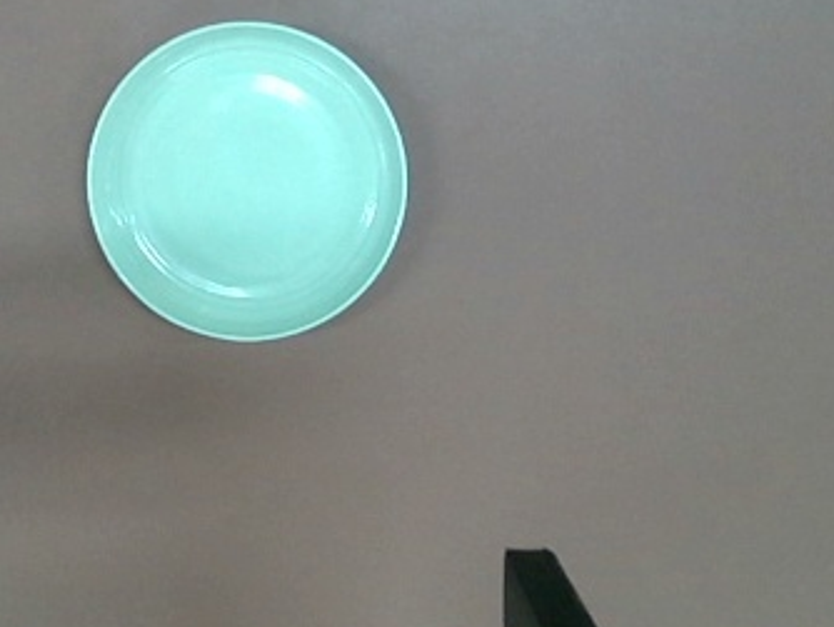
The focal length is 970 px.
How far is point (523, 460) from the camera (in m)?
0.642
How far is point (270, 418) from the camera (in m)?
0.643
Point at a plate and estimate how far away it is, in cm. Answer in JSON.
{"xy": [245, 153], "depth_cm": 61.7}
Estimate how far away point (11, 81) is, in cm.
61.8
